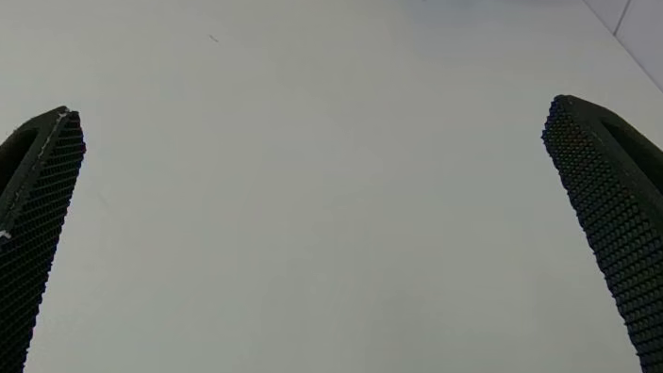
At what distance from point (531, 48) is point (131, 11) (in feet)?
0.944

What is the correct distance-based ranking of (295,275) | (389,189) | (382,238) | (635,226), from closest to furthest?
1. (635,226)
2. (295,275)
3. (382,238)
4. (389,189)

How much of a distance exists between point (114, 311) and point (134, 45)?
8.46 inches

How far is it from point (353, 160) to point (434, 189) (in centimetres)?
4.5

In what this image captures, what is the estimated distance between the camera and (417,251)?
0.954 ft

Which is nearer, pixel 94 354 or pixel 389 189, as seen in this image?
pixel 94 354

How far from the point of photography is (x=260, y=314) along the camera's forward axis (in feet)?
0.841

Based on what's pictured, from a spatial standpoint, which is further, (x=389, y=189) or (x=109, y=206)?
(x=389, y=189)

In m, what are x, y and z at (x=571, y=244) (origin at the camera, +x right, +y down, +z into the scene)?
(0.111, 0.027, 0.304)

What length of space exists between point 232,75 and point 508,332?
222mm

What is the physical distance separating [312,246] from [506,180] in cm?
11.6

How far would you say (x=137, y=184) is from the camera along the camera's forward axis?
303mm

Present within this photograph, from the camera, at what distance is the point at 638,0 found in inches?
17.36

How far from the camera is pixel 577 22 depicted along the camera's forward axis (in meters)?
0.481

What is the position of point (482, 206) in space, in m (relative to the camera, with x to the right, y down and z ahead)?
(0.074, 0.010, 0.318)

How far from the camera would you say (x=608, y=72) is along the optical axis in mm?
427

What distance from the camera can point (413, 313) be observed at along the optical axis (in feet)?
0.871

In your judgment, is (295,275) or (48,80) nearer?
(295,275)

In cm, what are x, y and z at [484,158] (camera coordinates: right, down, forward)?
(8.2, -1.6, 34.7)

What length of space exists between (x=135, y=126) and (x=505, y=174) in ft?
0.669

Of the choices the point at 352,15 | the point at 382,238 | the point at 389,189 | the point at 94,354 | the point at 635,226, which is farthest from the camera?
the point at 352,15

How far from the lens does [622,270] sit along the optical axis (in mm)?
104

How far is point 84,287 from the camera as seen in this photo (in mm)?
255
